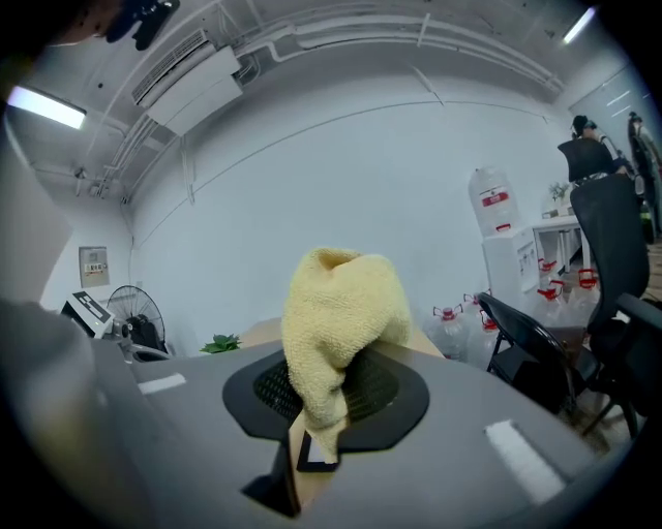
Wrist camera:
Q1. Figure out whether the spot at pixel (216, 185) or the spot at pixel (357, 167) is nearer the camera.
A: the spot at pixel (357, 167)
B: the spot at pixel (216, 185)
A1. A

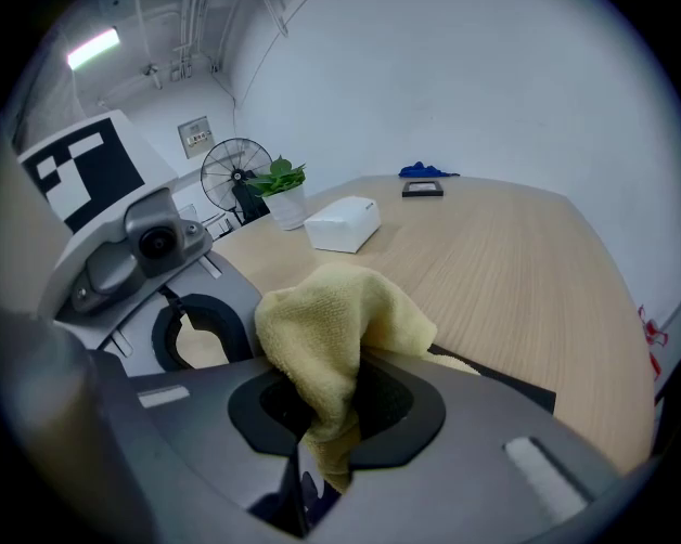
Q2. Figure out whether the spot at pixel (298, 209) or the yellow cloth near (335, 319) is nearer the camera.
A: the spot at pixel (298, 209)
B: the yellow cloth near (335, 319)
A2. B

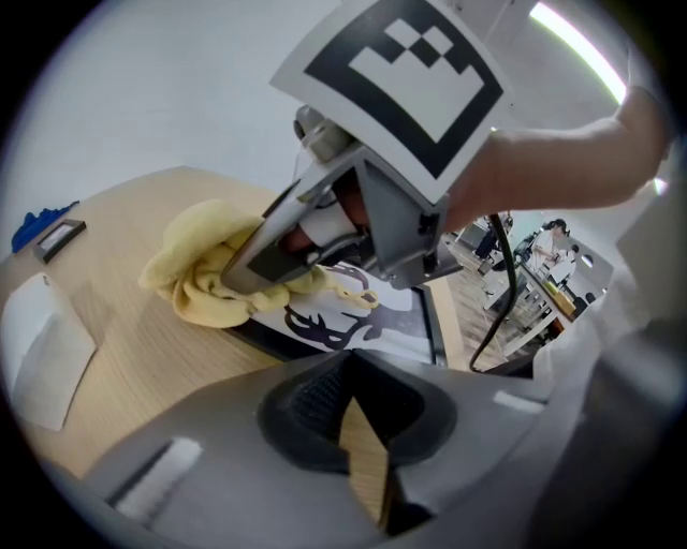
Q3. Figure out whether the spot at pixel (234, 331) or the spot at pixel (476, 337) is nearer the camera.
A: the spot at pixel (476, 337)
B: the spot at pixel (234, 331)
A3. B

